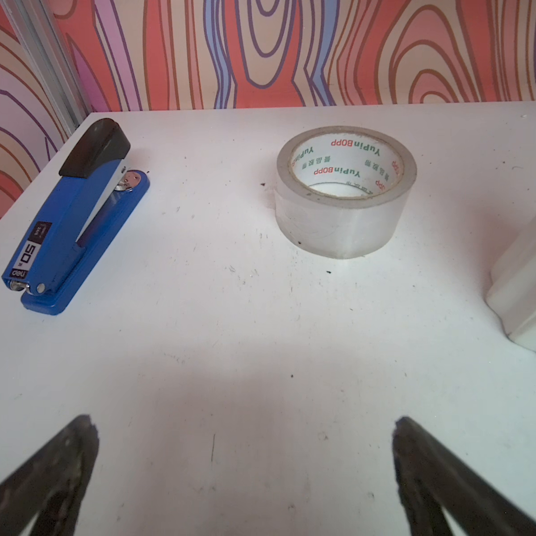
Query: What's the real length of the stapler, longest dimension?
[A] 27.9 centimeters
[B] 14.4 centimeters
Result: [B]
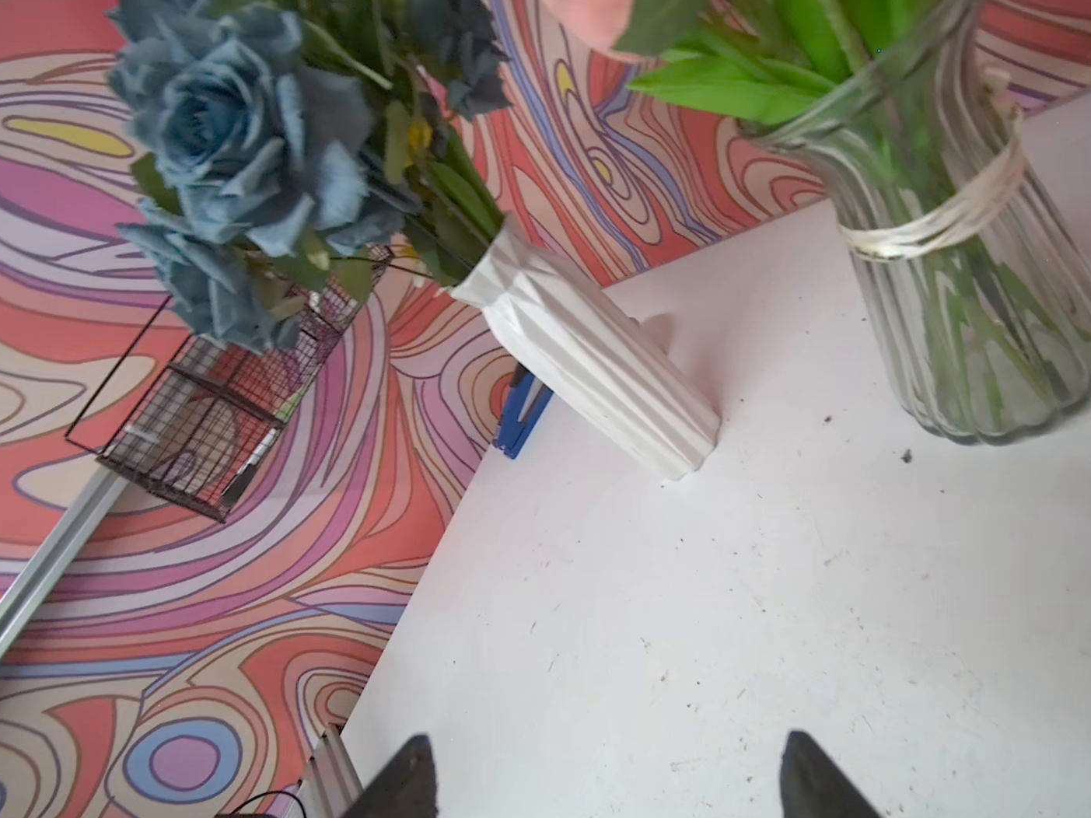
Query: What's the real length of the white vase, longest dimension?
[A] 35.0 centimeters
[B] 16.1 centimeters
[C] 23.7 centimeters
Result: [C]
